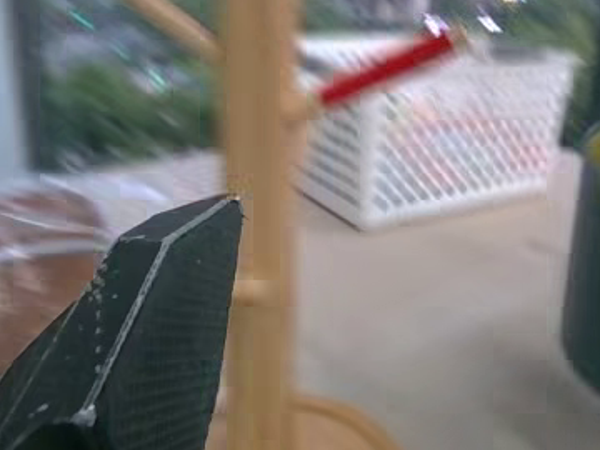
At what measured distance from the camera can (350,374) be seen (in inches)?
14.34

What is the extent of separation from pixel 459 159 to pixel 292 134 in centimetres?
36.8

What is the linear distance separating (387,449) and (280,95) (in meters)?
0.172

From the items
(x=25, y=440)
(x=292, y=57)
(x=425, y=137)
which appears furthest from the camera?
(x=425, y=137)

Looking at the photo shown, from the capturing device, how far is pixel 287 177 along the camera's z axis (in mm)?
229

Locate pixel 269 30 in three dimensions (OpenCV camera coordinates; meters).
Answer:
(-0.009, -0.060, 0.204)

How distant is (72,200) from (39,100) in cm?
36.9

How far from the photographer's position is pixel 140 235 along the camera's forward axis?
0.266 feet

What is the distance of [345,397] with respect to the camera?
34.5 cm

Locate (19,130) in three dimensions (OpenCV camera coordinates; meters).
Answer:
(-0.288, -0.099, 0.714)

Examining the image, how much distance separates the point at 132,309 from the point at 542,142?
599 mm

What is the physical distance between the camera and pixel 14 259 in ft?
1.098

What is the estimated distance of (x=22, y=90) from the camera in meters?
0.703

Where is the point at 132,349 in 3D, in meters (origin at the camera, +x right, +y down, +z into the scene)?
(-0.016, 0.012, 0.067)

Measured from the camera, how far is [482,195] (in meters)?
0.592

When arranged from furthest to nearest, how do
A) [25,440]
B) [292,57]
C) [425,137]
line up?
[425,137] > [292,57] > [25,440]

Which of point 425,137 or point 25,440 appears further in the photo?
point 425,137

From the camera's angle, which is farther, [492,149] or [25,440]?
[492,149]

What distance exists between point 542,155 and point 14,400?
0.614 meters

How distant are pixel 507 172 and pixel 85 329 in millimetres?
575

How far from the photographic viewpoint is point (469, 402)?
13.35 inches

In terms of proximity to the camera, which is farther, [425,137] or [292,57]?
[425,137]

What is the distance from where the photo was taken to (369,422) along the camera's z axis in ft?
1.032
